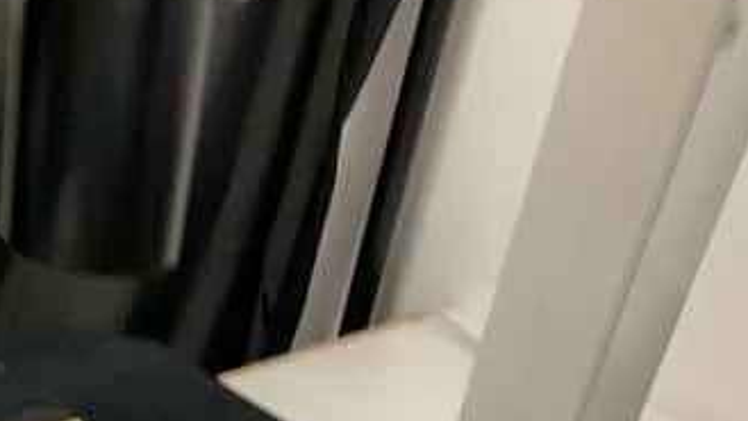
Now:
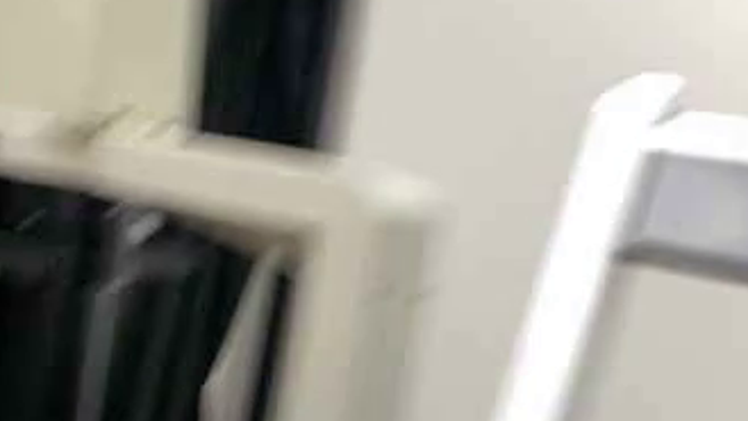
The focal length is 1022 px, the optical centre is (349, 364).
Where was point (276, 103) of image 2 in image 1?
out of view
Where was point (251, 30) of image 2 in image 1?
out of view
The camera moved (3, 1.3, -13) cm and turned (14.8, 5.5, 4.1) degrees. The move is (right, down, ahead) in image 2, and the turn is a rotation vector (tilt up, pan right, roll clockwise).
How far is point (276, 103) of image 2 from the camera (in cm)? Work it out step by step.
In image 1: out of view, so can't triangulate
Estimated depth ≈ 116.8 cm
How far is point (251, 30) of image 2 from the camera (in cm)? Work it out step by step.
In image 1: out of view, so can't triangulate
Estimated depth ≈ 116.3 cm
